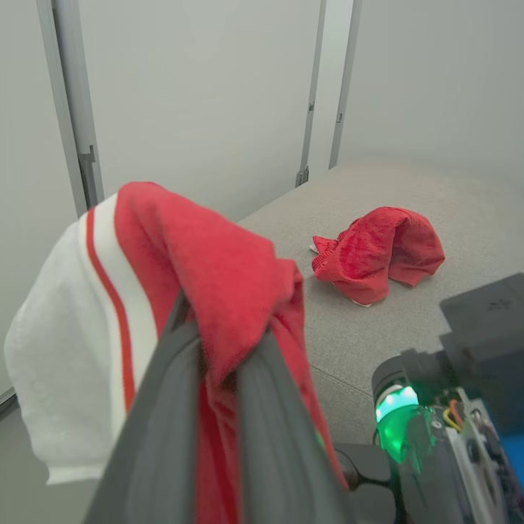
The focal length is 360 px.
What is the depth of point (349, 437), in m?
0.400
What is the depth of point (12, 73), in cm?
55.8
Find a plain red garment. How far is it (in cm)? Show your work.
Position in the image: (388, 248)
Edge pixels: (321, 279), (433, 230)
Apparent size = sqrt((433 - 321)^2 + (279 - 230)^2) = 122 px
True size: about 16.8 cm
Depth = focal length * true size / apparent size = 360 * 16.8 / 122 = 49.6 cm
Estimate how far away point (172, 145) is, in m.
0.903
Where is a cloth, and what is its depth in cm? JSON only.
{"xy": [148, 246], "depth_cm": 10.1}
